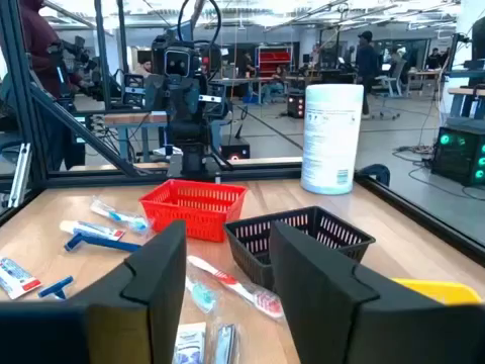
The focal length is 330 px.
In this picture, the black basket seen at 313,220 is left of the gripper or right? right
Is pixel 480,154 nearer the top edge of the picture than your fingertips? Yep.
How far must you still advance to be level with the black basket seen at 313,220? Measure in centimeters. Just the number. 32.9
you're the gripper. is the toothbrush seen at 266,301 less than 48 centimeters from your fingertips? Yep.
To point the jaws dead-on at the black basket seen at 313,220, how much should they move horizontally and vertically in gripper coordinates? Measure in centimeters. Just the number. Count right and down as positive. 15.3, 16.7
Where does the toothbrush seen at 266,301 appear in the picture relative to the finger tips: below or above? Below.
